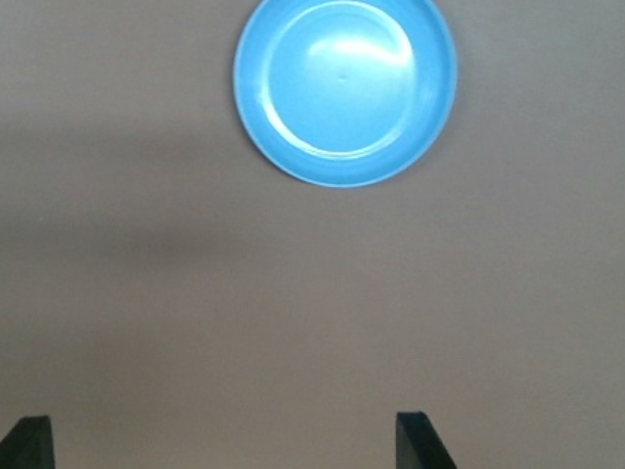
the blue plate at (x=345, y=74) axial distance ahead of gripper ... 39cm.
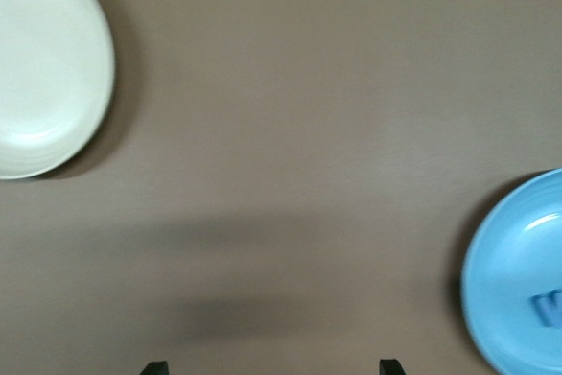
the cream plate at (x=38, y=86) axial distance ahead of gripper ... 20cm.
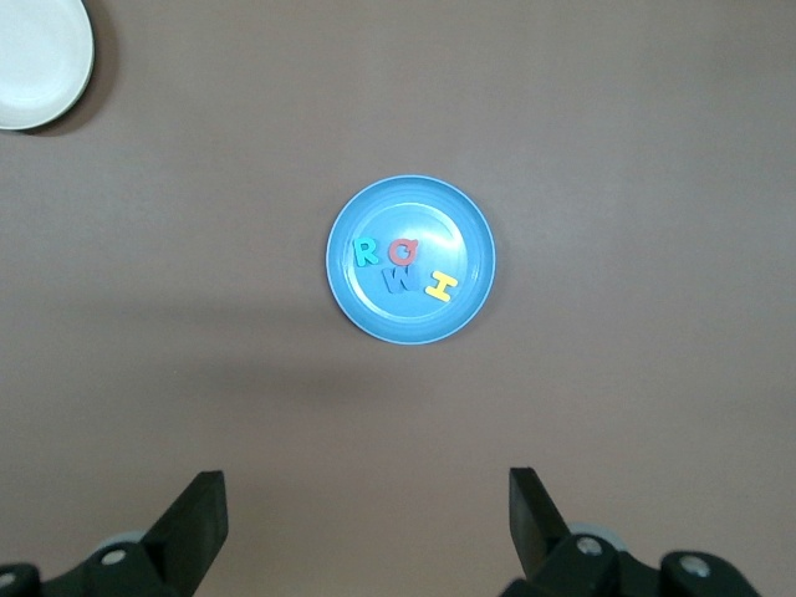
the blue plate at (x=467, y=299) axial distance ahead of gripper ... 42cm.
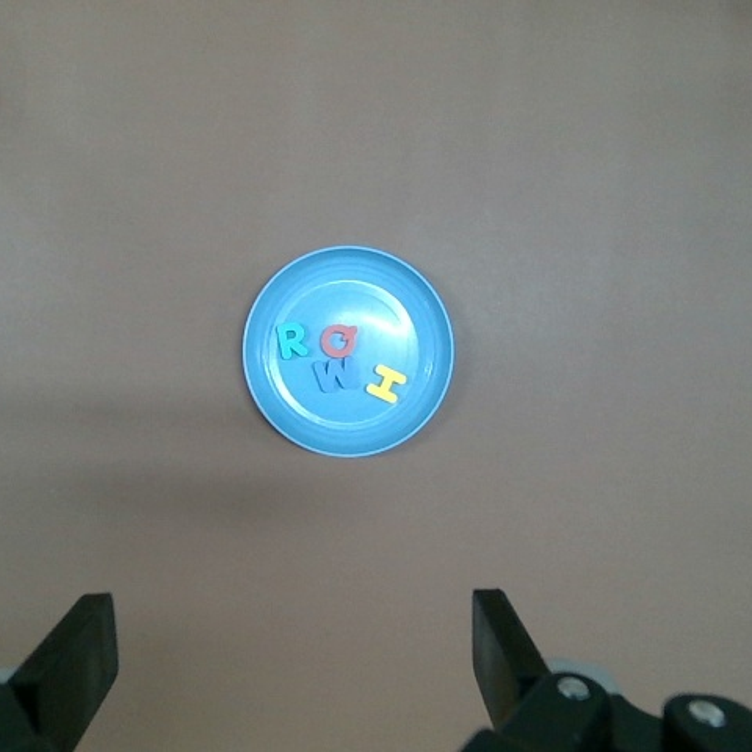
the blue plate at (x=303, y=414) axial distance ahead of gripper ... 42cm.
